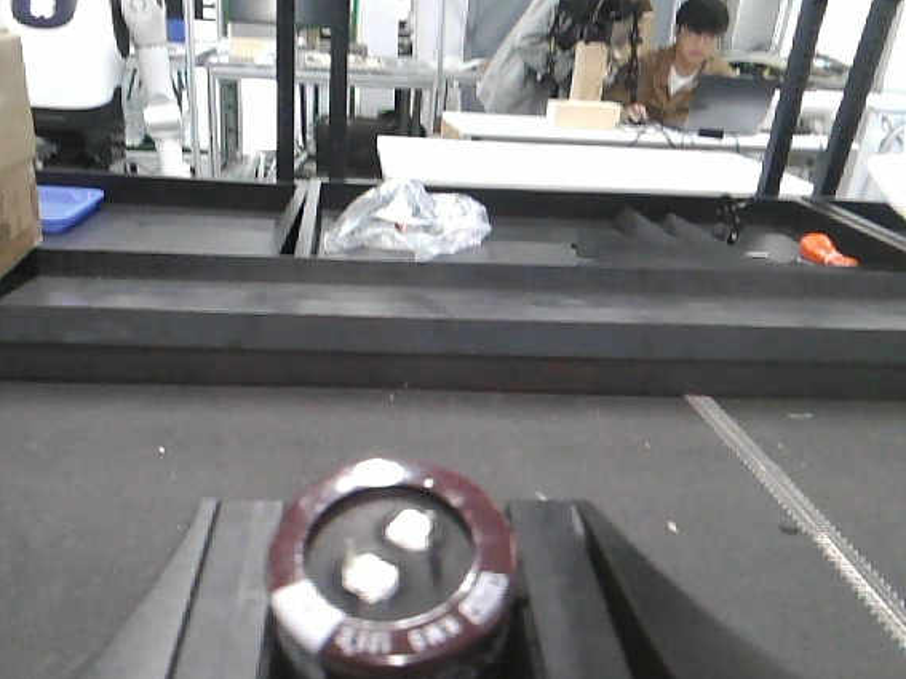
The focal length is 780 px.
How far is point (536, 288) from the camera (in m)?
1.006
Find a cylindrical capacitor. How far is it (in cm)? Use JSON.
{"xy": [392, 556], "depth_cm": 9.2}
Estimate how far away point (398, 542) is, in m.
0.094
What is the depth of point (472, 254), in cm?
147.9
